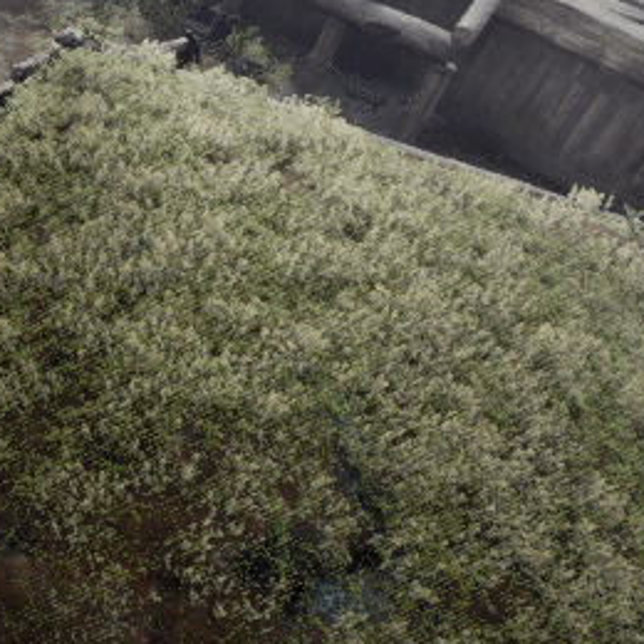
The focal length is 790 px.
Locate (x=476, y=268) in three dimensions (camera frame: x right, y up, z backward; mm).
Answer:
(1557, 634, -8900)

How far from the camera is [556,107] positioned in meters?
17.2

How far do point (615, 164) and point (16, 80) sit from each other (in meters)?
12.1

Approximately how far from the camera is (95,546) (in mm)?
5874

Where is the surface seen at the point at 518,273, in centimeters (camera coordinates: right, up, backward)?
(201, 59, -907)

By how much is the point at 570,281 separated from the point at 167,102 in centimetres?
476

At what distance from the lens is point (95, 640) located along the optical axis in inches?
225

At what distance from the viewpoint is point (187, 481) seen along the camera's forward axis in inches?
246

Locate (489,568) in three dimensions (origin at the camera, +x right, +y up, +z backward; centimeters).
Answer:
(119, -181, -686)

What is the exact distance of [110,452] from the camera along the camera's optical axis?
6193mm

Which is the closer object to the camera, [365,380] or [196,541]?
[196,541]

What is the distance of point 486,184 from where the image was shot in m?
10.7

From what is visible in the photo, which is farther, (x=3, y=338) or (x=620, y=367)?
(x=620, y=367)

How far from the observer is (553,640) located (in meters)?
6.99

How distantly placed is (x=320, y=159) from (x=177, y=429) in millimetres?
3973

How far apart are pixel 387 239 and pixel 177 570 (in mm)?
3950

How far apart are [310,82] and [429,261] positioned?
900 cm

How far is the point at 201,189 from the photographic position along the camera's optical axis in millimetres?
7808

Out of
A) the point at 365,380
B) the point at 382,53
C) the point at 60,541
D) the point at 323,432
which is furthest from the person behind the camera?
the point at 382,53

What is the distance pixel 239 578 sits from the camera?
242 inches

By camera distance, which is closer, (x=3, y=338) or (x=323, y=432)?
(x=3, y=338)

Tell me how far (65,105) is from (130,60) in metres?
1.40

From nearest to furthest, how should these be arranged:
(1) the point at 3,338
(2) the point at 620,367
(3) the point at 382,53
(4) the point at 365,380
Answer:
(1) the point at 3,338 < (4) the point at 365,380 < (2) the point at 620,367 < (3) the point at 382,53
